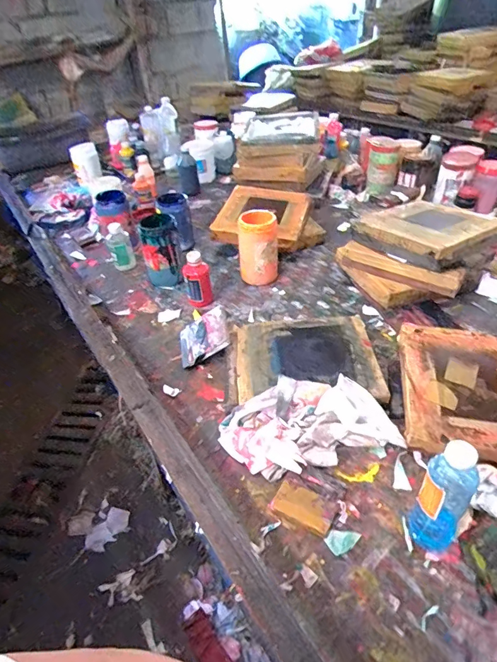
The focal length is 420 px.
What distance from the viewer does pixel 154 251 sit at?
41.57 inches

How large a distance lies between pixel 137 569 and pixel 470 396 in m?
1.303

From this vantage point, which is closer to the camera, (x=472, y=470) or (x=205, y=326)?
(x=472, y=470)

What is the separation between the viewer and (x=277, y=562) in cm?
57.9

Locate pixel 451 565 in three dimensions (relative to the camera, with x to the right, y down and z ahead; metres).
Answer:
(0.267, 0.307, 0.547)

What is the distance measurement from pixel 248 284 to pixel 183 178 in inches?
30.97

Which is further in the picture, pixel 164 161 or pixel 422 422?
pixel 164 161

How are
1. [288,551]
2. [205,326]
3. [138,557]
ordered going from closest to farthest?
[288,551] → [205,326] → [138,557]

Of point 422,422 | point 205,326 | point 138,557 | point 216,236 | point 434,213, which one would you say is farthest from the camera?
point 138,557

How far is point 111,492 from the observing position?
1.682 metres

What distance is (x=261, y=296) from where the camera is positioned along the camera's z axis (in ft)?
3.436

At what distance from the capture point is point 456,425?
2.137 feet

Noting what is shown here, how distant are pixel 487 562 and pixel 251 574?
30.2 cm

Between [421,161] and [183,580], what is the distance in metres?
1.646

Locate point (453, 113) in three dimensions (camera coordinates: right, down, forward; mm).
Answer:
(973, -1036, 1983)

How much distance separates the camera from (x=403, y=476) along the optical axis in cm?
64.6

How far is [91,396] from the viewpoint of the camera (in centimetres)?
202.7

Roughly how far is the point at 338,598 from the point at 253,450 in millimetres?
235

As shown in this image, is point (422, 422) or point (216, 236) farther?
point (216, 236)

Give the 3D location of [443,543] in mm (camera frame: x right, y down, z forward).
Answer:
(256, 280, 549)

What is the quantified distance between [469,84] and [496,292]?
144.5 cm

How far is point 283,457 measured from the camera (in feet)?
2.158

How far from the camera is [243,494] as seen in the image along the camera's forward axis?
0.651 m
